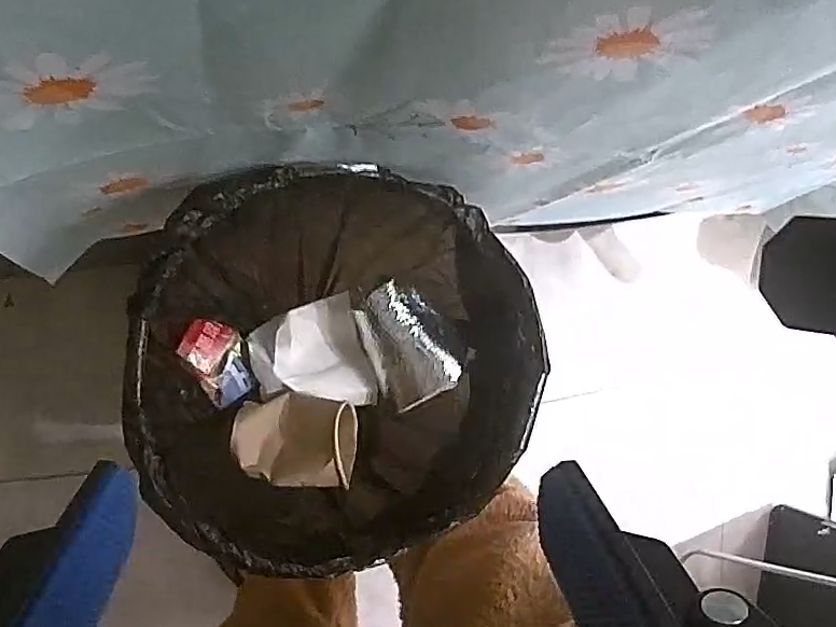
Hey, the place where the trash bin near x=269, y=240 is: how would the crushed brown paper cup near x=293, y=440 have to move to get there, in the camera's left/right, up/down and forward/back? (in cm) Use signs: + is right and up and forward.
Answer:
(-1.5, +13.2, -0.7)
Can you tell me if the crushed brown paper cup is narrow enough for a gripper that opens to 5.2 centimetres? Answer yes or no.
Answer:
No.
